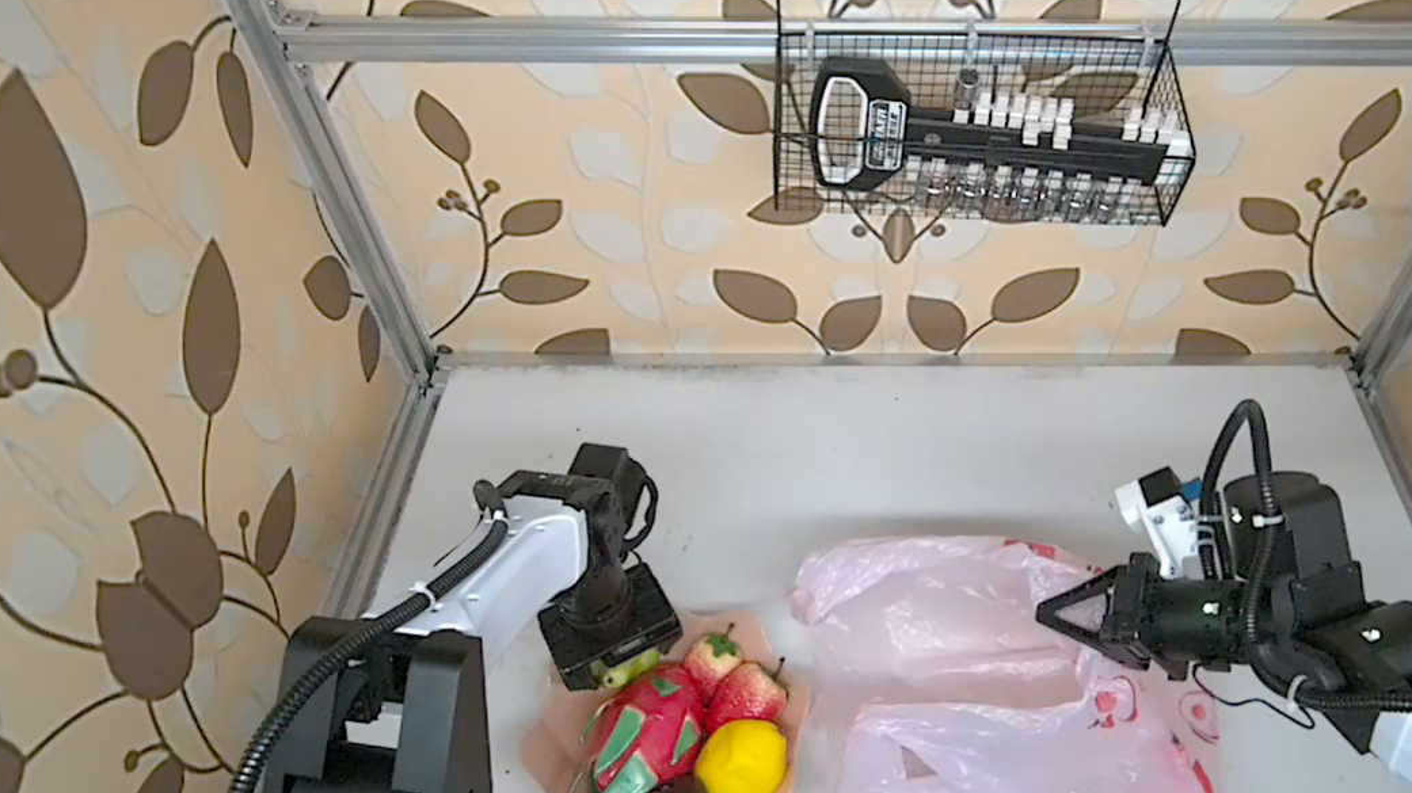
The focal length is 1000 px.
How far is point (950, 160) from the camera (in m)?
0.877
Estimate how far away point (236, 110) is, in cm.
92.6
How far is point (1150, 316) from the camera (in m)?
1.211
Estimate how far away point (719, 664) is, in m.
0.902
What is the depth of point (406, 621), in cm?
51.9
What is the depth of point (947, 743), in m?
0.708
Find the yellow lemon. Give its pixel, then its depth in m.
(741, 766), 0.826 m
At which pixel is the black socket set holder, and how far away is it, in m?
(867, 132), 0.856 m
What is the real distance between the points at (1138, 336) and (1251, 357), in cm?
15.7
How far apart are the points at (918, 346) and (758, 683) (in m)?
0.538
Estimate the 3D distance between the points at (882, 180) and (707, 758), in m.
0.530
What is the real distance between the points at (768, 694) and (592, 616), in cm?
18.2
